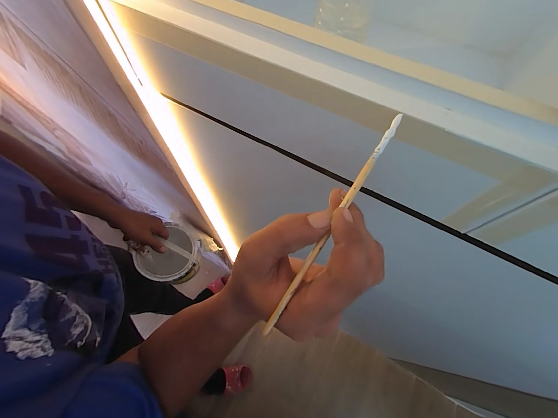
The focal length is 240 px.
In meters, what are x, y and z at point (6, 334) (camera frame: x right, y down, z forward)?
(-0.224, 0.103, 0.198)

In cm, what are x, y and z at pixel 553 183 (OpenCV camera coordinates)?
(18.8, -1.7, 16.5)

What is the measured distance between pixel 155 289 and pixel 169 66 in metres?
0.869

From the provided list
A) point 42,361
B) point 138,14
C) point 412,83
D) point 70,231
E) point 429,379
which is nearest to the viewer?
point 412,83

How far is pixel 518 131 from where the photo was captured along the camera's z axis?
171mm

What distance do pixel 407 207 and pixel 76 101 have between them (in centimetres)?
56.5

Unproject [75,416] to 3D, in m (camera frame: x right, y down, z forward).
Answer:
(-0.178, 0.181, 0.211)

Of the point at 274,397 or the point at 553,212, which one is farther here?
the point at 274,397

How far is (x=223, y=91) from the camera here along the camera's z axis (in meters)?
0.267

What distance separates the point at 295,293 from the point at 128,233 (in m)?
0.507

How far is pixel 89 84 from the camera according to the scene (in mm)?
348

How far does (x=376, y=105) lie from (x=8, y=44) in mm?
565

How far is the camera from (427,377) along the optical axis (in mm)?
1232

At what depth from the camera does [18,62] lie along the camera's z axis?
1.378 ft

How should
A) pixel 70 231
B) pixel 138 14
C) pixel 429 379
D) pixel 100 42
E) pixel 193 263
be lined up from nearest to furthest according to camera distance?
pixel 138 14, pixel 100 42, pixel 70 231, pixel 193 263, pixel 429 379

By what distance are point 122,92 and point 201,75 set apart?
13.5cm

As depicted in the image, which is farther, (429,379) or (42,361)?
(429,379)

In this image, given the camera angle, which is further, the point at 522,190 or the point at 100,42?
the point at 100,42

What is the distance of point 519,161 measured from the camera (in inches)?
6.53

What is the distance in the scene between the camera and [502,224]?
8.44 inches

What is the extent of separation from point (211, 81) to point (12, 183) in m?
0.227

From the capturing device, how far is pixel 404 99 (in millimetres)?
191

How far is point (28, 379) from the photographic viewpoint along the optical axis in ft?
0.644
